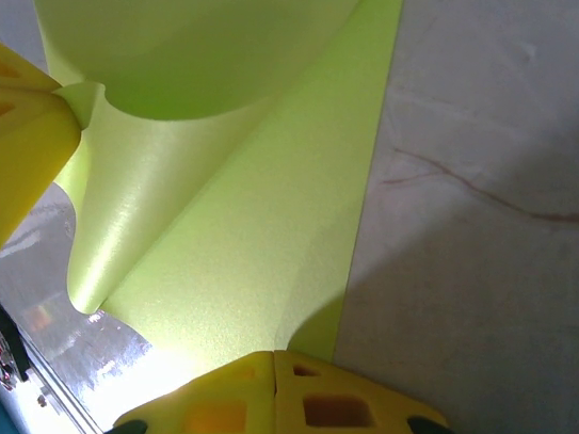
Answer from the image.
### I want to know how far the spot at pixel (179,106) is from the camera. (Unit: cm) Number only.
7.3

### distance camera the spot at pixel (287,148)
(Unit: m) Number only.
0.069

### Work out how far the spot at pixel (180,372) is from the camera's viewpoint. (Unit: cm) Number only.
13.3

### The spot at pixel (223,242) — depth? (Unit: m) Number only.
0.090

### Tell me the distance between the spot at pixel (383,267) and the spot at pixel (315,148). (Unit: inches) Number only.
0.8

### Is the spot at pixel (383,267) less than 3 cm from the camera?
nope

